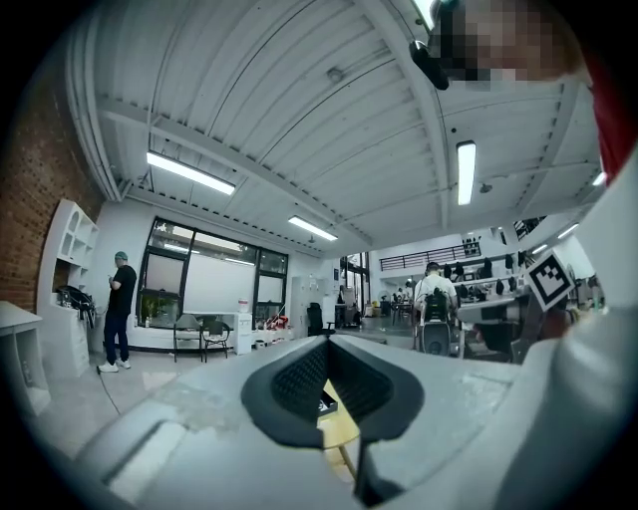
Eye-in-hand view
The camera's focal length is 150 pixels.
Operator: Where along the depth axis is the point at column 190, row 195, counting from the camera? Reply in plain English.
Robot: That's 210 centimeters.
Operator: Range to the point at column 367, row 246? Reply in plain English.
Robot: 400 centimeters.
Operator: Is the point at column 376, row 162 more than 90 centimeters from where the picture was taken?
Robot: Yes
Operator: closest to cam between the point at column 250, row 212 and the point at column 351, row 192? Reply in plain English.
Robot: Looks like the point at column 351, row 192.
